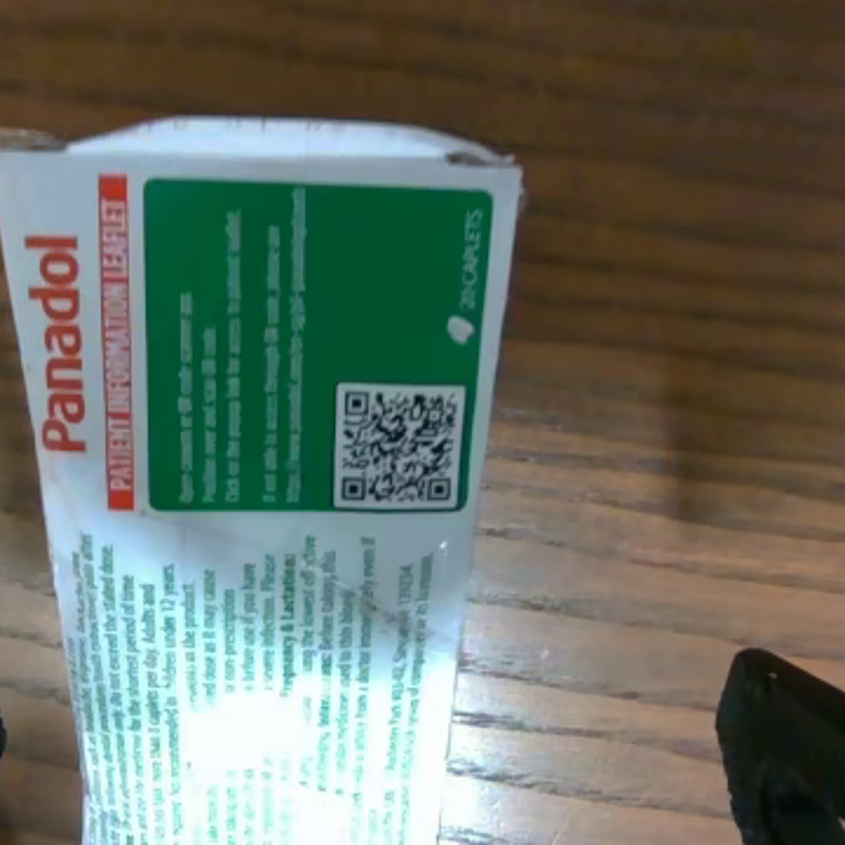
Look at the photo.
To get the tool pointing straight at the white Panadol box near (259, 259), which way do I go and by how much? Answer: 1 cm left and 5 cm up
